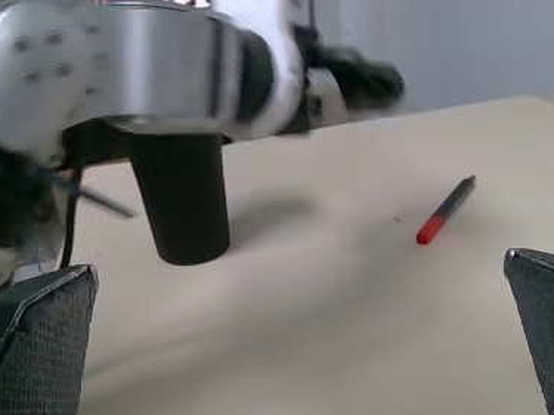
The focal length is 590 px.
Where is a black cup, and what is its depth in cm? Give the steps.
Location: (200, 239)
Opposite edges: (143, 202), (224, 194)
Apparent size = sqrt((224 - 143)^2 + (202 - 194)^2) = 81 px
Real size: about 6.4 cm
Depth = focal length * real size / apparent size = 590 * 6.4 / 81 = 46.6 cm
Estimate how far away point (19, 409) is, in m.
0.07
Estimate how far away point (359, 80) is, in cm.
35.0
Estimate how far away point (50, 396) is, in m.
0.08
